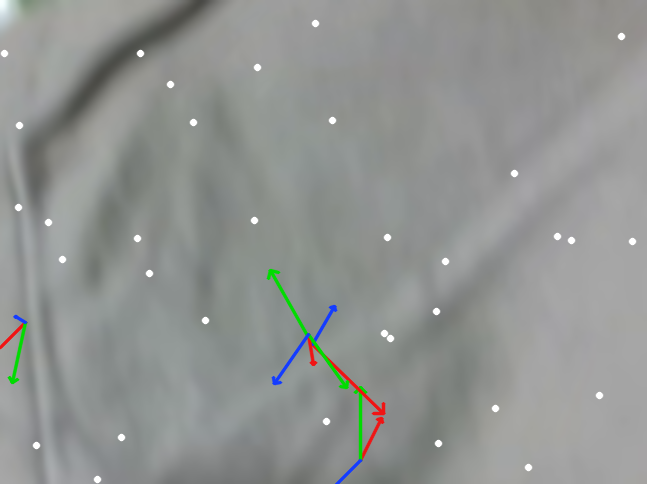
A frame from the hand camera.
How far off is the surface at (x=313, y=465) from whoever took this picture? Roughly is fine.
about 21 cm
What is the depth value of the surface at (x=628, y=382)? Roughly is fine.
about 19 cm
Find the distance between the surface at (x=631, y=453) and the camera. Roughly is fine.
about 19 cm
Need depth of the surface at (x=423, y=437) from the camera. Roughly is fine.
about 20 cm
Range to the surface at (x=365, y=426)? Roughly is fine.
about 21 cm
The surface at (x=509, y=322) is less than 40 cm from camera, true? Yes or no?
yes
